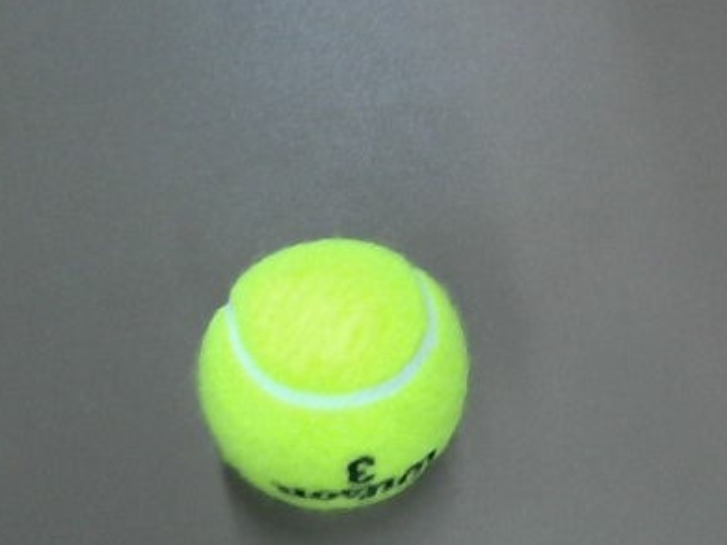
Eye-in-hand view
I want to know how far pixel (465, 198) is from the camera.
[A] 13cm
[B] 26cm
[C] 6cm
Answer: [B] 26cm
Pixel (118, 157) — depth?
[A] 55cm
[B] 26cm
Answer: [B] 26cm
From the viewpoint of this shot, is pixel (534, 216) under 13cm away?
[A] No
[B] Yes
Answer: [A] No
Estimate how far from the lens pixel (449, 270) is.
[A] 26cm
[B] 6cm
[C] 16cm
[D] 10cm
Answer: [A] 26cm
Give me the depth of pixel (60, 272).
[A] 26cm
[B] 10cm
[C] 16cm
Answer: [A] 26cm
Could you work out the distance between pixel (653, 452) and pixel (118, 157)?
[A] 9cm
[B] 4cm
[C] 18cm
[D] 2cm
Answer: [C] 18cm
